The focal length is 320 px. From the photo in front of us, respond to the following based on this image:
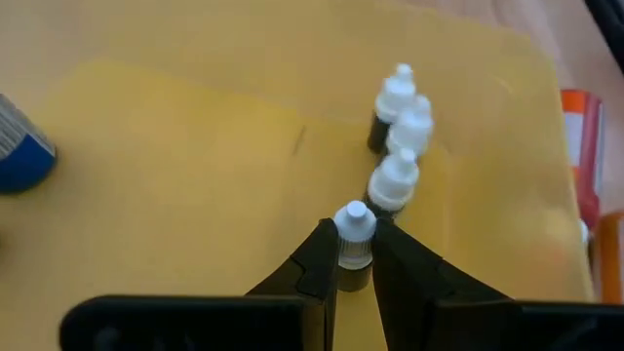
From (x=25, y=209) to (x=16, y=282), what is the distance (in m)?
0.033

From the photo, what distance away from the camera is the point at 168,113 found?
6.93 inches

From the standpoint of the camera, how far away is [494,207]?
0.496 feet

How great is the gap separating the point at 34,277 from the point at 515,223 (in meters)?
0.204

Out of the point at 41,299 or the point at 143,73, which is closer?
the point at 41,299

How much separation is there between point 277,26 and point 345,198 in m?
0.143

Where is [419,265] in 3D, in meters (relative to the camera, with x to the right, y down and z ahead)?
(0.023, 0.019, 0.070)

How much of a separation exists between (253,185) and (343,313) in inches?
2.88

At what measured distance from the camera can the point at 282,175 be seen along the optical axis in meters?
0.163

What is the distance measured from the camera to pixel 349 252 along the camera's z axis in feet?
0.332

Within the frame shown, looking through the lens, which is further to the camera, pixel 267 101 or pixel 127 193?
pixel 267 101

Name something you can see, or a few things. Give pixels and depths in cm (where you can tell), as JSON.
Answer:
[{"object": "cap", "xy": [353, 266]}, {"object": "small food coloring bottle", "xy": [353, 226], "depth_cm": 9.7}]

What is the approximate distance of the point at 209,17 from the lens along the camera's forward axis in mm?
225

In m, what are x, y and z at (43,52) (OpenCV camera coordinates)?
(-0.166, -0.078, 0.191)

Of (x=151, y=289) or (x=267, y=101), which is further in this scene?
(x=267, y=101)

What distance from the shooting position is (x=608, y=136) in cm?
20.7

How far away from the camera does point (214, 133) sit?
17.2 centimetres

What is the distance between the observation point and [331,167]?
169 mm
